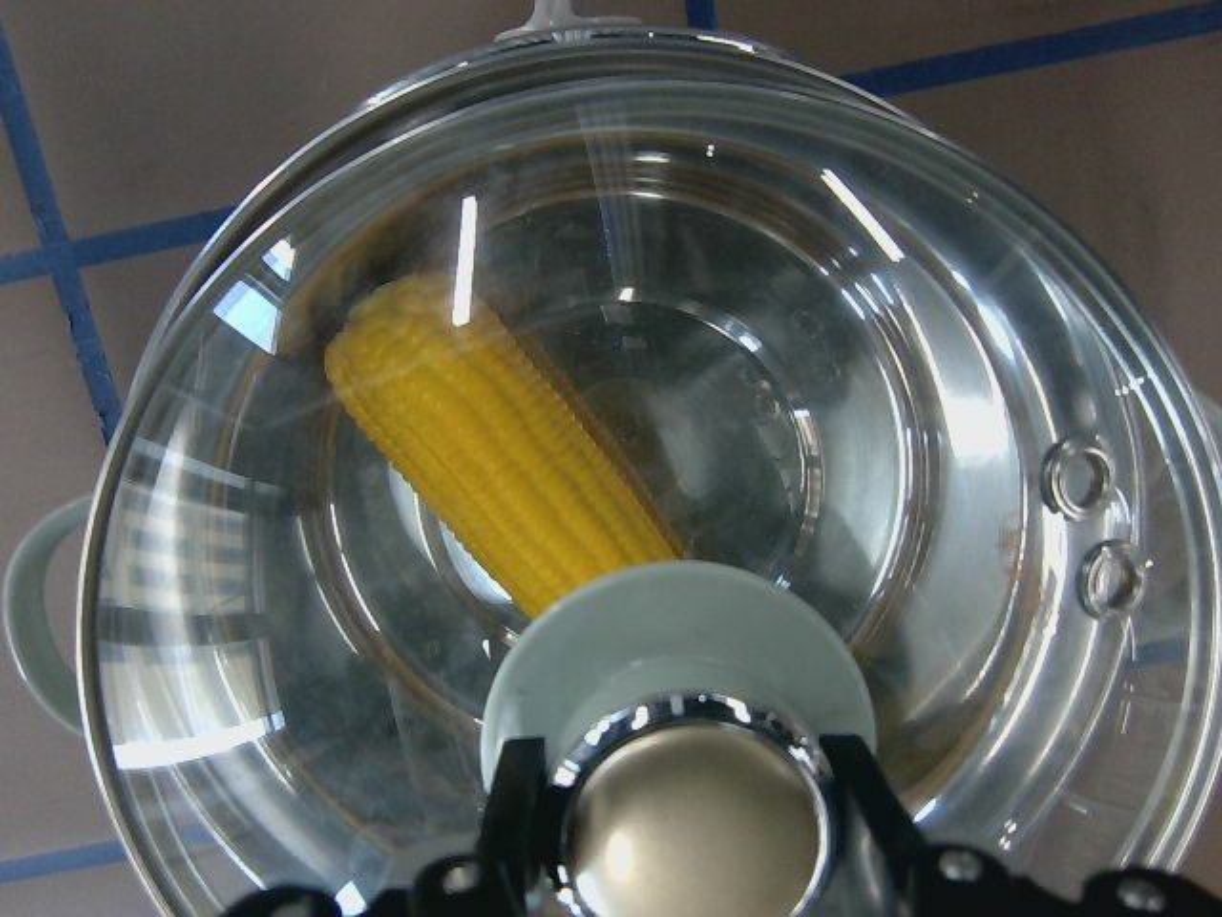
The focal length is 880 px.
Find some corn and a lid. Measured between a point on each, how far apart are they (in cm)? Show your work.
Corn: at (464, 411), depth ≈ 23.3 cm
Lid: at (613, 300), depth ≈ 25.4 cm
Gap in the image plane ≈ 5.1 cm
Depth gap = 25.4 - 23.3 = 2.1 cm
Straight-line distance = sqrt(gap in the image plane^2 + depth gap^2) = sqrt(5.1^2 + 2.1^2) = 5.5 cm
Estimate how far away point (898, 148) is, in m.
0.182
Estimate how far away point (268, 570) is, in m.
0.218
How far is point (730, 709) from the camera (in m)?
0.134
